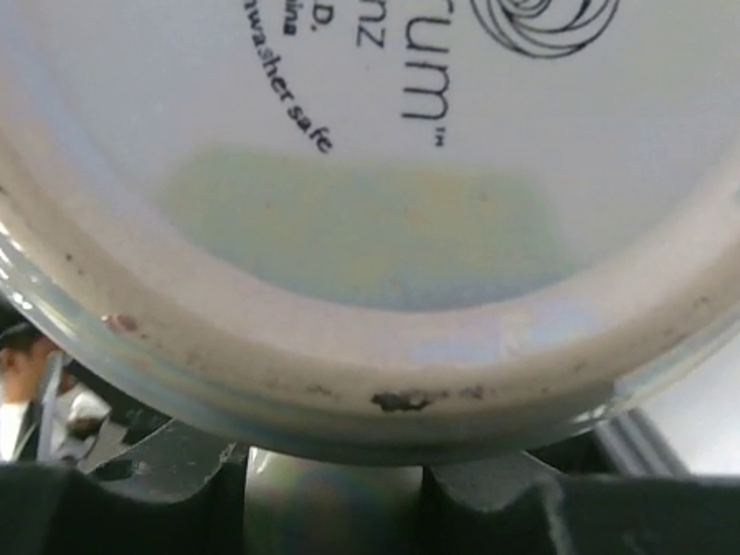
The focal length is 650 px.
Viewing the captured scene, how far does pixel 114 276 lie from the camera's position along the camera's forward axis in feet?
0.195

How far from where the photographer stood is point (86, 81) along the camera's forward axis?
0.197ft

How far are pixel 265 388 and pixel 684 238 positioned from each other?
0.145 ft

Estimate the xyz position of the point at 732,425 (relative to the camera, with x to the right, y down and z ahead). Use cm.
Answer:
(22.9, 9.3, 41.6)

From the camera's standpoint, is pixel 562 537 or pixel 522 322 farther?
pixel 522 322

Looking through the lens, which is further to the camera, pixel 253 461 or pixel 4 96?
pixel 253 461

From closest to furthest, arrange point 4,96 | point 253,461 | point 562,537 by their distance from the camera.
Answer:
point 562,537 < point 4,96 < point 253,461

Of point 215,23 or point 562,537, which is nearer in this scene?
point 562,537

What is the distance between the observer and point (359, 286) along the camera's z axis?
63 mm

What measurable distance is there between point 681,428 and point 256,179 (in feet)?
1.514

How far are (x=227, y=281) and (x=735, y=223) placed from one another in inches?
2.01

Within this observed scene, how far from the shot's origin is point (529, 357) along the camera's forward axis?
0.063m

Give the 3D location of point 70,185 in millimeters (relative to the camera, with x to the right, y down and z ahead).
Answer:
(-28, -9, 60)

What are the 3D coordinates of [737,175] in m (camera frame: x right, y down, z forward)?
(0.038, -0.010, 0.067)

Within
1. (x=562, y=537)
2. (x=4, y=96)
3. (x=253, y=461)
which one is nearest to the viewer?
(x=562, y=537)

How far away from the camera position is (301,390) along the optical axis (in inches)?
2.38

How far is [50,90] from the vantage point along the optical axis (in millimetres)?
60

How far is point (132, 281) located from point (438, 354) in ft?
0.097

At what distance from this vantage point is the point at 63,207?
0.060m

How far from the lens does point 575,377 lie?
0.064m

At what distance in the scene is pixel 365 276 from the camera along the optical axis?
63 millimetres
